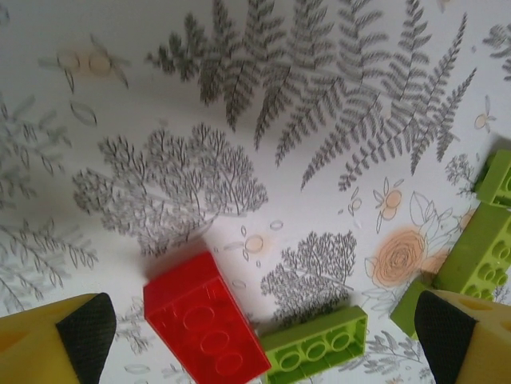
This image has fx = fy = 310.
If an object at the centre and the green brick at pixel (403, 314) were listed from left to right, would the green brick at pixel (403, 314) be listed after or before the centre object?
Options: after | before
after

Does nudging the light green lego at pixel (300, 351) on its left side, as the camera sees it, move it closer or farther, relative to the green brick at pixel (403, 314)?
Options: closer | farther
closer

